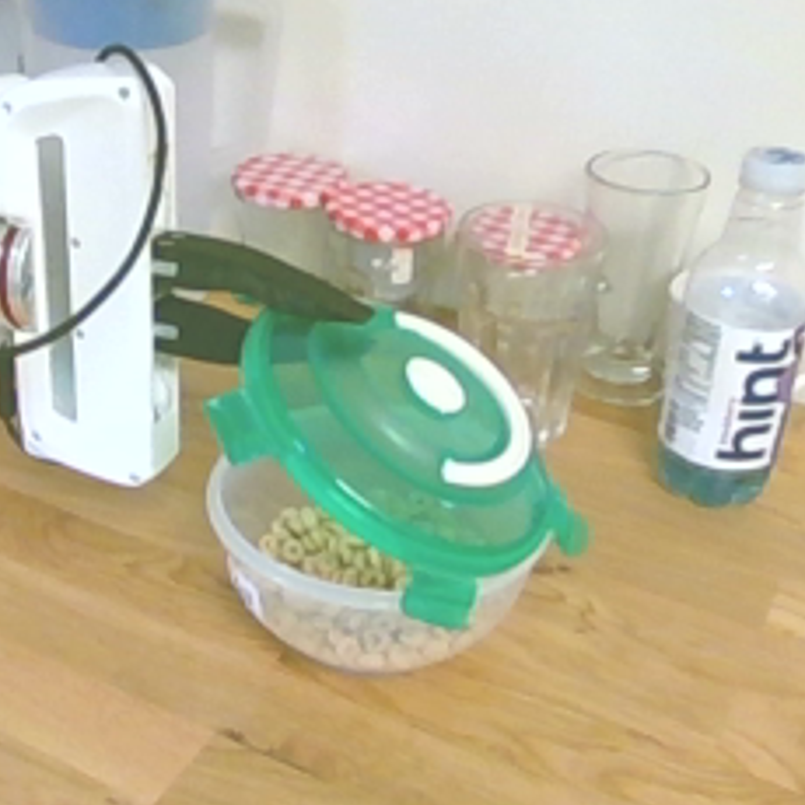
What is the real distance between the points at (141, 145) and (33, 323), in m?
0.109
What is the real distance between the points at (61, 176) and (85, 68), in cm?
4.9
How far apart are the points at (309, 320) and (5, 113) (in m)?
0.162
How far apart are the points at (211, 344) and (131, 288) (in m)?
0.044
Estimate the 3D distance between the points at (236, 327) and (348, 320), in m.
0.054
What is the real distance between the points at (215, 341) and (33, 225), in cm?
10.0
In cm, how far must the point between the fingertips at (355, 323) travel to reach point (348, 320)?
1.2
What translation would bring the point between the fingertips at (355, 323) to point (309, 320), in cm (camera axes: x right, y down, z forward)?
-1.9, -0.2, 1.1
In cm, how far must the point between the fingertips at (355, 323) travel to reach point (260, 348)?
4.4
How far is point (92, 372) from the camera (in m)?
0.640
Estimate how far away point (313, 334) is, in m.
0.592
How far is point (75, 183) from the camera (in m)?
0.601
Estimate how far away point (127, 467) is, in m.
0.654
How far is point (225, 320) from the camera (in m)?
0.607
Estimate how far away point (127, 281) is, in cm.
61.1
